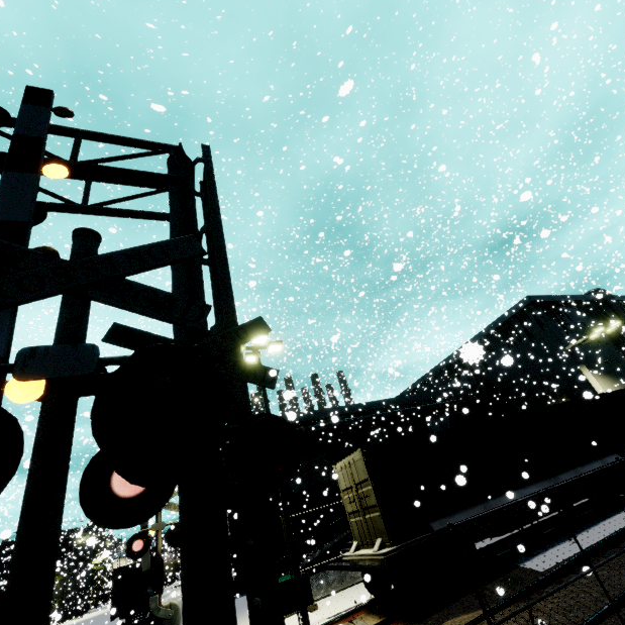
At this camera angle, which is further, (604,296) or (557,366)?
(604,296)

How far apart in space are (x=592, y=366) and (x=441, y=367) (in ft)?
51.5

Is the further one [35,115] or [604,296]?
[604,296]

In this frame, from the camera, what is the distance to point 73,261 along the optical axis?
2.45 m

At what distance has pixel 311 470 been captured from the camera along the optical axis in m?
26.5

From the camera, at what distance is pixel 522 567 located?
30.0 feet

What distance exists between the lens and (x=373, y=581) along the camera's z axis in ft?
33.0

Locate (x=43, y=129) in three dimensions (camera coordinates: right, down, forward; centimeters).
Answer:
(-279, -189, 341)

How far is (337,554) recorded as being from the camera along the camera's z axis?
809 inches

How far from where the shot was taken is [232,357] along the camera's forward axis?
362 cm

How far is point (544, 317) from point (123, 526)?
3813 cm

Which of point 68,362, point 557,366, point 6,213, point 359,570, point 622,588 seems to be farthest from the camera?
point 557,366

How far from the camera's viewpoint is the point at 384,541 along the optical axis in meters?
9.17

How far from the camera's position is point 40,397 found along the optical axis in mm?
2141

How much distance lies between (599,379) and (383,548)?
3186 cm

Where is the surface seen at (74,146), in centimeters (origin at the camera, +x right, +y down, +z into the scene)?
(-368, -255, 505)

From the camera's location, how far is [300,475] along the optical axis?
85.4 feet

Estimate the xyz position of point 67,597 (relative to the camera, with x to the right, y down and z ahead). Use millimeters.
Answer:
(-38460, 44741, 50723)

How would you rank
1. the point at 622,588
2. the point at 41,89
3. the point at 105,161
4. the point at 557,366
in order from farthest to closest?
the point at 557,366
the point at 622,588
the point at 105,161
the point at 41,89

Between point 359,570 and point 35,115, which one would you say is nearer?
point 35,115

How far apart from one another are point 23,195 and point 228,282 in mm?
2194

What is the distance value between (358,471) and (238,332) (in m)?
8.55

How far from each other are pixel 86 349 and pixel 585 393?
8.89 meters
